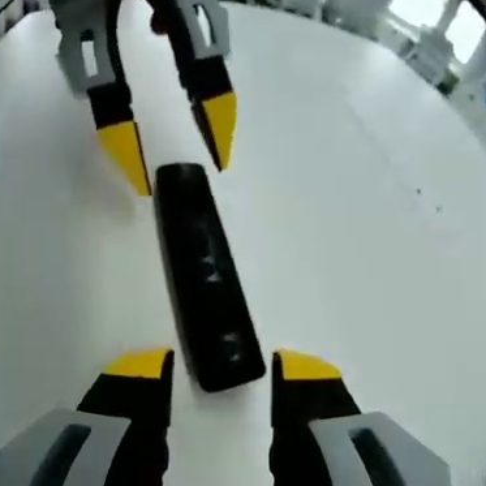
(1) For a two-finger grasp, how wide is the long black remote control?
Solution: About 0.041 meters
